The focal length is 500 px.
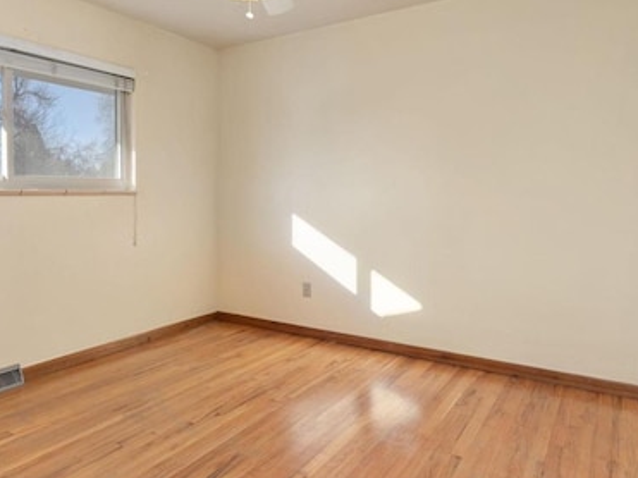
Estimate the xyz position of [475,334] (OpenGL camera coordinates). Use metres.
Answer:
(1.00, -0.62, -3.53)

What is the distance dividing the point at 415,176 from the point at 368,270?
77 cm

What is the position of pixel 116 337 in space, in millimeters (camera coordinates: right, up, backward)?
(-1495, -724, -3511)

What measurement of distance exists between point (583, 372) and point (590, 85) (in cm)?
167

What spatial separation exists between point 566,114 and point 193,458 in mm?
2809

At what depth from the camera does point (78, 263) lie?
320cm

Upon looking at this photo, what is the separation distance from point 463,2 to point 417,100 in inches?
26.4

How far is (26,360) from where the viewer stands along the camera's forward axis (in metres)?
2.89

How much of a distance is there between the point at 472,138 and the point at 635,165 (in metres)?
0.88

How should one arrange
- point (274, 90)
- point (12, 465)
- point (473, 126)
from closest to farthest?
point (12, 465) < point (473, 126) < point (274, 90)

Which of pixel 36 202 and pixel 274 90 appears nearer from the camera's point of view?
pixel 36 202

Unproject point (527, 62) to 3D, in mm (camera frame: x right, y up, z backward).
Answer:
(1248, 1091, -3275)

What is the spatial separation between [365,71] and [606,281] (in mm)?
2059

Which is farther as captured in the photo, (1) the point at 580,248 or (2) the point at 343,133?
(2) the point at 343,133

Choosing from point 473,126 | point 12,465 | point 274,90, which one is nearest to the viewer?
point 12,465

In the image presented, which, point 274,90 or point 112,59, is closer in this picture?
point 112,59

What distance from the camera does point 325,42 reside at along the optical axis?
3910mm

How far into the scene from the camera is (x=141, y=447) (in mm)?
2185

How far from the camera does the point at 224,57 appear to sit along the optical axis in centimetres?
439

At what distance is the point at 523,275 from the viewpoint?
3372 mm

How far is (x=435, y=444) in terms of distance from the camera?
2423 millimetres

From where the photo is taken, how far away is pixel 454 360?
358 centimetres

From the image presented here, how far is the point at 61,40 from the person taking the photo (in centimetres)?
298
